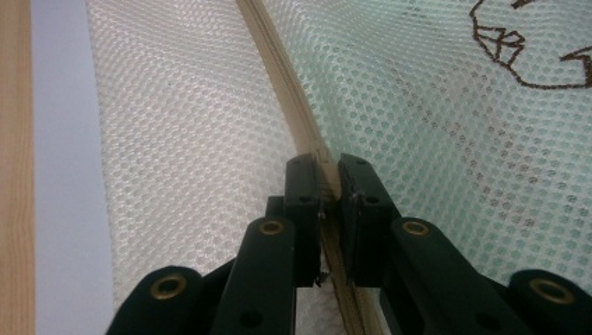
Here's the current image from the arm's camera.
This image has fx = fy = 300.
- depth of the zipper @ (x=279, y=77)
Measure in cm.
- 12.0 cm
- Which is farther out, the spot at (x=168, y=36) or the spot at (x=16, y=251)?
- the spot at (x=168, y=36)
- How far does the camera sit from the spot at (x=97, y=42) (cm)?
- 15.7 cm
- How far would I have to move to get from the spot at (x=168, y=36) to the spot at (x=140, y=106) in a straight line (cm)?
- 4.3 cm
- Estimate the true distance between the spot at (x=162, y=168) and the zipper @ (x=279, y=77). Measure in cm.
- 5.7 cm
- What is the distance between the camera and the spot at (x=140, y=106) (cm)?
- 13.0 cm
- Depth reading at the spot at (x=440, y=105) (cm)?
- 12.0 cm
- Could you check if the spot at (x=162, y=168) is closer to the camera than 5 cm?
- nope
